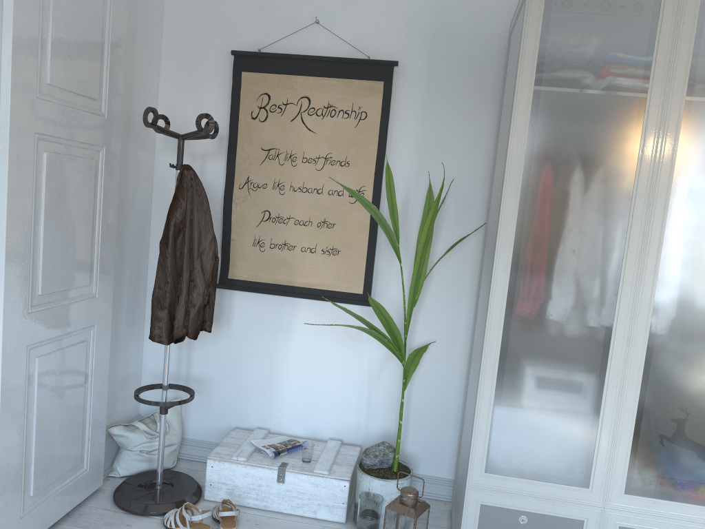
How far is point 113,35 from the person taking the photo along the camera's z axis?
94.3 inches

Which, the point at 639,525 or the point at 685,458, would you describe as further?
the point at 685,458

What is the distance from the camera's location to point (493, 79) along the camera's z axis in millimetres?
2752

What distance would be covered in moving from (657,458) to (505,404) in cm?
102

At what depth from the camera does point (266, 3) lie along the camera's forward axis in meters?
2.86

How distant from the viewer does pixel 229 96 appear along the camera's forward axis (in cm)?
293

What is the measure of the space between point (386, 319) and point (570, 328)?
227cm

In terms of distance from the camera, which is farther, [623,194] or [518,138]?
[623,194]

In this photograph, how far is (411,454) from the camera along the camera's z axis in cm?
298

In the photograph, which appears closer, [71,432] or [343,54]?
[71,432]

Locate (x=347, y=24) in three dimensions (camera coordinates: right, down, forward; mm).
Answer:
(-24, -1161, 2821)

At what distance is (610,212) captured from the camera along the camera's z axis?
4284 millimetres

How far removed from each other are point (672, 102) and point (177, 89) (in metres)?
2.16

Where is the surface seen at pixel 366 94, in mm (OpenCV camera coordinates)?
(65, -832, 2809)

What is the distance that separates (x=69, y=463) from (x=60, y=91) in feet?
4.66

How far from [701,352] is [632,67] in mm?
2125

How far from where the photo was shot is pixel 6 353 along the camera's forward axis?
1988mm

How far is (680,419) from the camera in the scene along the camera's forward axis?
3963 mm

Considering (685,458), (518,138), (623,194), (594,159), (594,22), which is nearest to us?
(518,138)

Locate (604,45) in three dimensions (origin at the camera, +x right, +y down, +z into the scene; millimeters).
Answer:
(1987, -1810, 4808)

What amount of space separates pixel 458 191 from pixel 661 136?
0.99 metres

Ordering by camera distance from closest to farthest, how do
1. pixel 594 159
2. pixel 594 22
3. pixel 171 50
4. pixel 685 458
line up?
pixel 171 50, pixel 685 458, pixel 594 159, pixel 594 22

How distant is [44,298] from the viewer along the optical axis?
2163 millimetres
